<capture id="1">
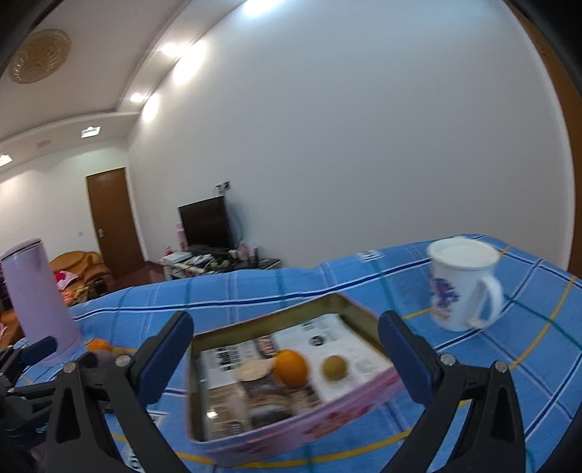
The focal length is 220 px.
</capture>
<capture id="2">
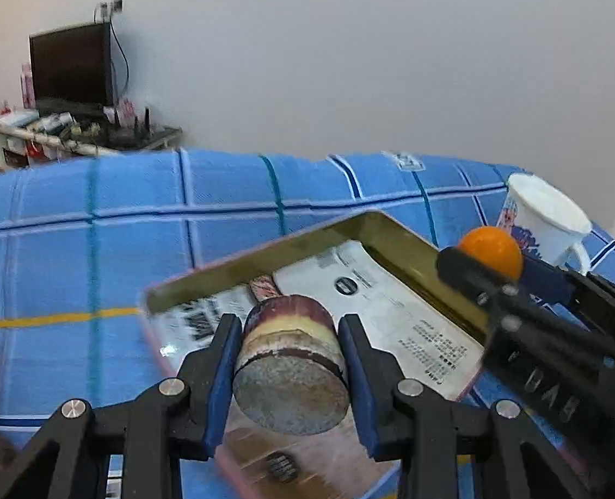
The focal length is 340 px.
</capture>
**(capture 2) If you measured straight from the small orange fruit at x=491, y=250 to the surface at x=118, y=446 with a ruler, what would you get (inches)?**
Around 6.4 inches

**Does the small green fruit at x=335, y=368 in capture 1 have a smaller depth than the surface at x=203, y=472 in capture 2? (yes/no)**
No

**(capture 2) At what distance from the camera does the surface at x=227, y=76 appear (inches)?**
Around 46.8 inches

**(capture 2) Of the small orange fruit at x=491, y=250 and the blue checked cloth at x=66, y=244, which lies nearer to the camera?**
The small orange fruit

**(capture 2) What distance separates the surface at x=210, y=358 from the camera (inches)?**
Around 3.5 inches

